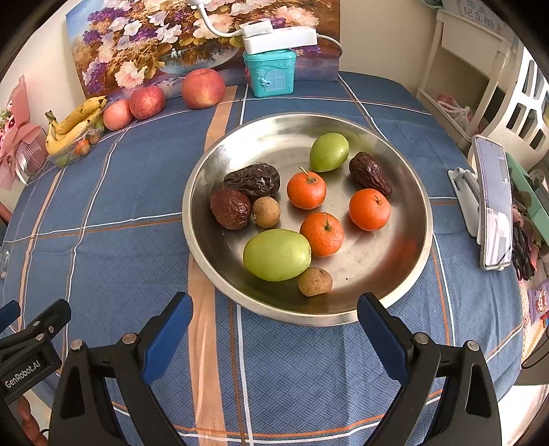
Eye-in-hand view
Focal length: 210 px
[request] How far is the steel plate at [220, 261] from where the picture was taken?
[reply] 0.156 m
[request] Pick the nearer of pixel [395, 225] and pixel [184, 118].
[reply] Pixel [395, 225]
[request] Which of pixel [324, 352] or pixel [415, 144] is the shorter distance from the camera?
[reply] Pixel [324, 352]
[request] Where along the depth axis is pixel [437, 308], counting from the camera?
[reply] 0.142 m
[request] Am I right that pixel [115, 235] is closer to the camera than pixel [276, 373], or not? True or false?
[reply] False
